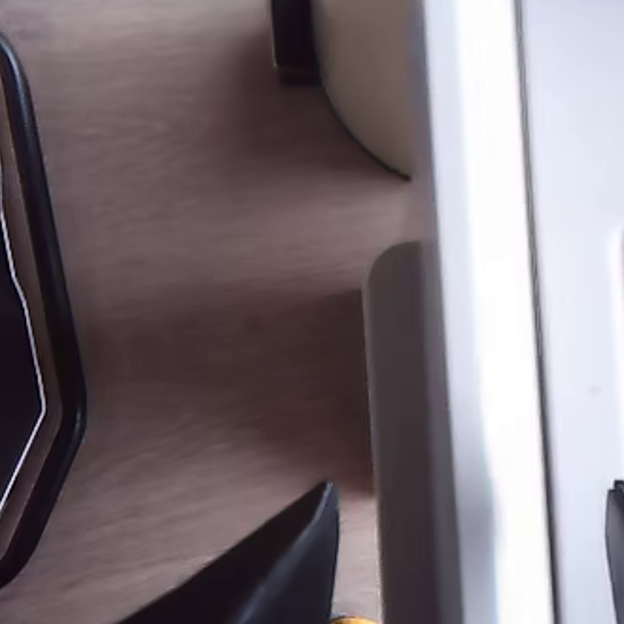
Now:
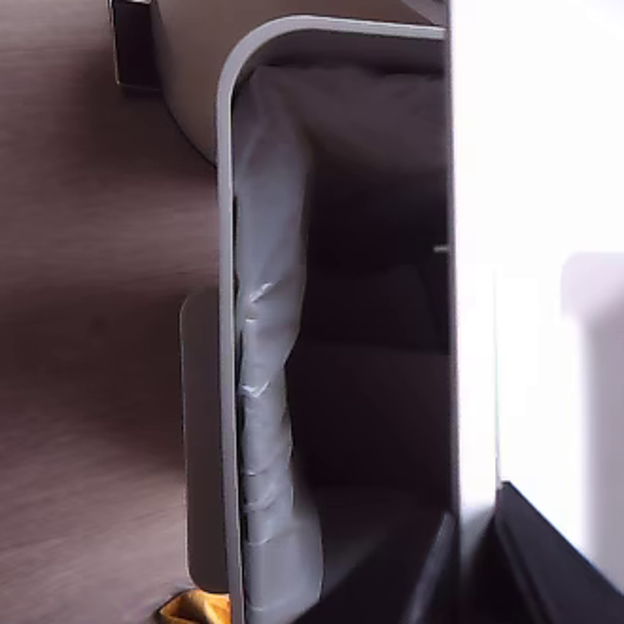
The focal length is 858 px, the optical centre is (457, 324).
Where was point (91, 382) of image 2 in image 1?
[245, 387]
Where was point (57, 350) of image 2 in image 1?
[211, 353]
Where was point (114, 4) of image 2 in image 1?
out of view
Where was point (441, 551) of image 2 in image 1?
on the gripper
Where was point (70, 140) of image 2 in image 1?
[227, 131]
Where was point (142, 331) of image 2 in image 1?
[297, 333]
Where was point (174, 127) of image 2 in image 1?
[332, 115]
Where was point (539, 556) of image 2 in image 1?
on the gripper
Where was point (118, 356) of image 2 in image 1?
[272, 359]
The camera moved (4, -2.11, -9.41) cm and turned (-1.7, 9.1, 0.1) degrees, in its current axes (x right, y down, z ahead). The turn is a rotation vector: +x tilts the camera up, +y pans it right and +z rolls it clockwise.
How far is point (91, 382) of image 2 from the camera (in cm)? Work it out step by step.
Same point in image 1: (245, 387)
Lens distortion: small
With the camera's turn undone = (245, 387) rotated by (1.7, -9.1, -0.1) degrees = (94, 365)
Parallax in y = 365 − 382 = -17 px
Pixels from centre = 365 − 324 = 41 px
Depth = (focal length × move down − pixels from centre × move ahead) / parallax = (858 × (-2.11) − 41 × (-9.41)) / (-17) = (-1810.38 − (-385.81)) / (-17) = -1424.57 / (-17) = 83.8 cm
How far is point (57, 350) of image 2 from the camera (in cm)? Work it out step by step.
Same point in image 1: (211, 353)
Lens distortion: small
With the camera's turn undone = (211, 353) rotated by (1.7, -9.1, -0.1) degrees = (55, 329)
Parallax in y = 329 − 350 = -21 px
Pixels from centre = 329 − 324 = 5 px
Depth = (focal length × move down − pixels from centre × move ahead) / parallax = (858 × (-2.11) − 5 × (-9.41)) / (-21) = (-1810.38 − (-47.05)) / (-21) = -1763.33 / (-21) = 84.0 cm
